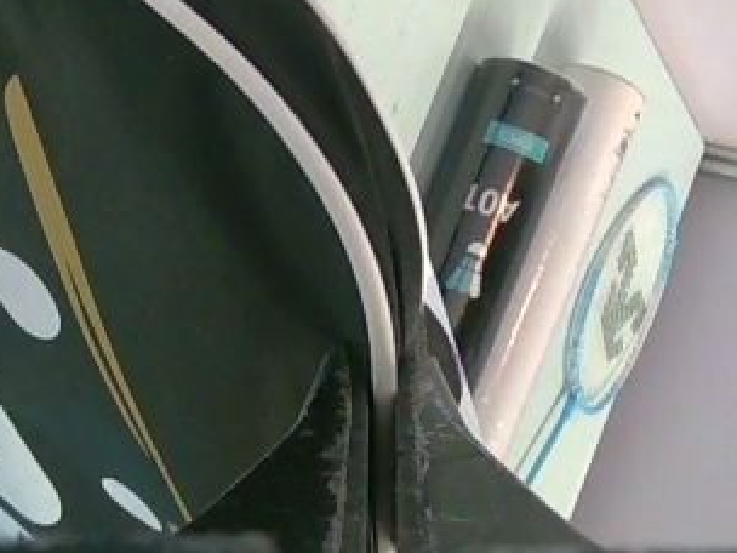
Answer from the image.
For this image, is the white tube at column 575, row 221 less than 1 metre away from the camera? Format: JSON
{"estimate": true}
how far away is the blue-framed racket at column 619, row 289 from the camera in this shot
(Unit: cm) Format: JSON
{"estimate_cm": 88}
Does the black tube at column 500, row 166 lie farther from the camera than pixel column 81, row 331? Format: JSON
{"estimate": true}
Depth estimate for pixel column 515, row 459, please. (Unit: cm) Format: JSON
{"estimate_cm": 80}
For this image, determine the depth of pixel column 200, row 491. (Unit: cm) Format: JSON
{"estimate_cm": 18}
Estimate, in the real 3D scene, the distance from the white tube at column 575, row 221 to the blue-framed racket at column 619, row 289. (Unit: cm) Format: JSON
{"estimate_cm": 30}
